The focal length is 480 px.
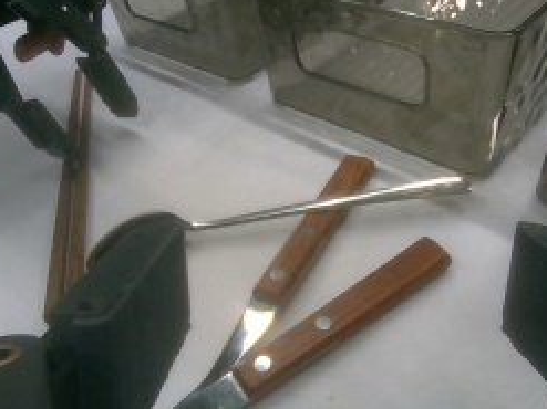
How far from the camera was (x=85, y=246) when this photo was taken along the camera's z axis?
9.79 inches

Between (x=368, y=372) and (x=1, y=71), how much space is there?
22.7cm

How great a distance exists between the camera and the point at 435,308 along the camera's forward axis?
7.40 inches

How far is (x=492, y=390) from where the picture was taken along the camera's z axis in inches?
6.33

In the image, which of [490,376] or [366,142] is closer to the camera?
[490,376]

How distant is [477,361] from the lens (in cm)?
16.9

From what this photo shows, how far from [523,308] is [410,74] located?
157 millimetres

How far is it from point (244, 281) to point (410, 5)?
29.0cm

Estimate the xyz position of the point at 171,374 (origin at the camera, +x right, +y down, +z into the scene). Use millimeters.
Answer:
(-39, 66, 187)

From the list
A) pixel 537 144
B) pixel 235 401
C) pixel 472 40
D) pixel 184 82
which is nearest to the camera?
pixel 235 401

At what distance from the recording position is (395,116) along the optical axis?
0.808 ft

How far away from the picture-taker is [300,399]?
17.1 cm

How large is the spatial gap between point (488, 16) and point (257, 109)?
196 mm

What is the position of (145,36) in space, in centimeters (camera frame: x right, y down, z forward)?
(-10.1, -13.3, 39.0)

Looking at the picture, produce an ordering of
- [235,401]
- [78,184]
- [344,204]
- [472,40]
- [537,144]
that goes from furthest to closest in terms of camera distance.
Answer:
[78,184] → [537,144] → [344,204] → [472,40] → [235,401]

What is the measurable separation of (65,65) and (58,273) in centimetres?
23.9

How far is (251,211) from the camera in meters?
0.247

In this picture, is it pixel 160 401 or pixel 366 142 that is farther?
pixel 366 142

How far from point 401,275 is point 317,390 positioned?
0.181 feet

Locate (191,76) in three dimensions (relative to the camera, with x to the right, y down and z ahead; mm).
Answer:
(-60, -95, 362)

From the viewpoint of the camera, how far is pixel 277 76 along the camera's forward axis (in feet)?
0.976

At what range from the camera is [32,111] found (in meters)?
0.265

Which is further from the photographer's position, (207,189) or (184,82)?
(184,82)
